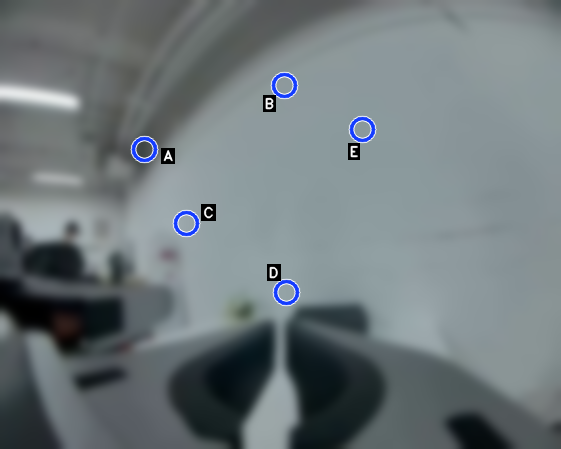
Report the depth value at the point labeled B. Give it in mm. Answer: 825mm.
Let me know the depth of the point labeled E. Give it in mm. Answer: 580mm.
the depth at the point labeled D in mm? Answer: 719mm.
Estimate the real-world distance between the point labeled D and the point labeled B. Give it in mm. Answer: 1092mm.
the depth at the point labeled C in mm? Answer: 1328mm.
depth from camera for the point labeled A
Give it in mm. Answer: 2592mm.
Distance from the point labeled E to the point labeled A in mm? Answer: 3675mm.
